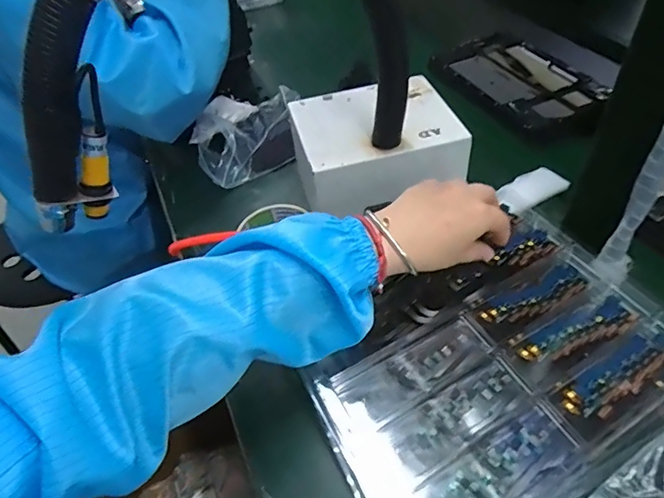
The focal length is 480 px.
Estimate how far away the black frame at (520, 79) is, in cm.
69.6
